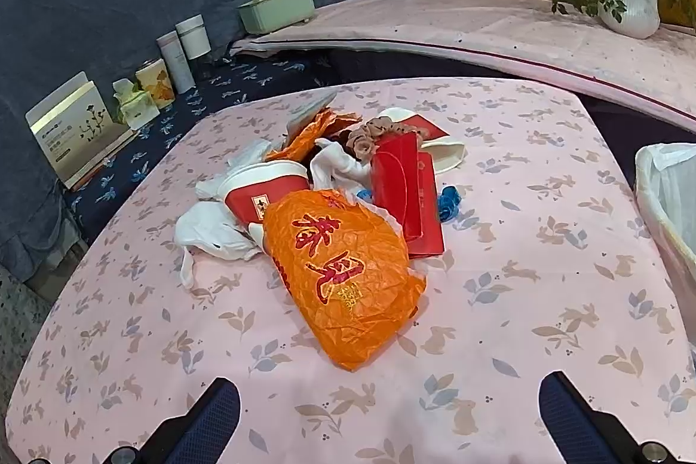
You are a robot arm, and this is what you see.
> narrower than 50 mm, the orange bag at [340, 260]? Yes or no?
no
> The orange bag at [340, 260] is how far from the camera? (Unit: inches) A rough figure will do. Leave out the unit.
12
